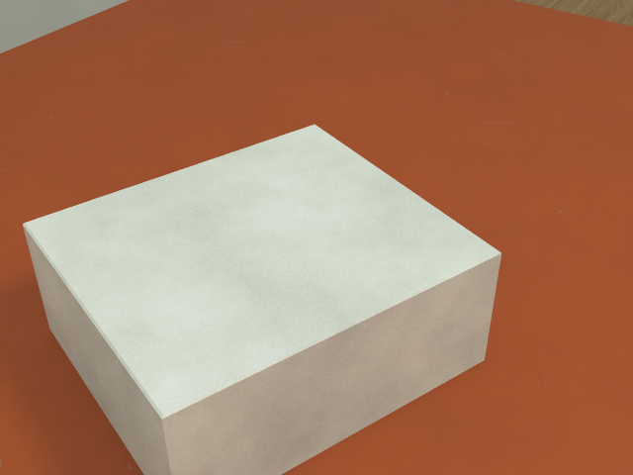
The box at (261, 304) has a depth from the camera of 27 cm.
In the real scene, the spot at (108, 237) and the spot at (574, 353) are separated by 19 cm, point to point.
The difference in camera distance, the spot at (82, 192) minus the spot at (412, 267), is 14 cm.
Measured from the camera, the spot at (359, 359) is 28 cm away.
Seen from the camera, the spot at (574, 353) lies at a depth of 33 cm.
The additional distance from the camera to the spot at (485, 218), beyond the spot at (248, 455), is 14 cm.
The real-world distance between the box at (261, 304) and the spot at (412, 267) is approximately 5 cm.
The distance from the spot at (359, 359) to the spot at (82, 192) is 21 cm.
